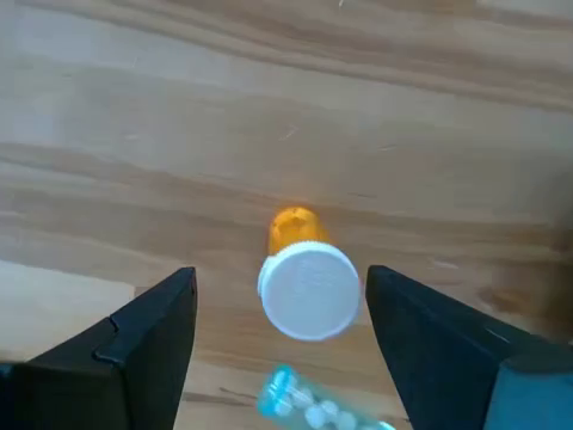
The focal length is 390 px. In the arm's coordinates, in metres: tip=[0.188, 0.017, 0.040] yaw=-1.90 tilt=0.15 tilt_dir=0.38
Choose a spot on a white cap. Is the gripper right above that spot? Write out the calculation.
White cap: pixel (306, 284)
Going straight down, the gripper lands at: (289, 282)
Gap right in the picture ~ 0.004 m
Gap up in the picture ~ 0.000 m
Picture right, in the arm's axes = (cos(yaw), sin(yaw)) = (cos(-1.90), sin(-1.90)) = (-0.323, -0.946)
Picture up, in the arm's axes = (-sin(yaw), cos(yaw)) = (0.946, -0.323)
Move = gap right * picture right + gap up * picture up = 0.004 * (-0.323, -0.946) + 0.000 * (0.946, -0.323) = (-0.001, -0.004) m
Goal = tip + move = (0.188, 0.017) + (-0.001, -0.004) = (0.187, 0.013) m
Distance to move = sqrt((-0.001)**2 + (-0.004)**2) = 0.004 m
Lined up (within 0.02 m)? 0.004 < 0.02, so yes
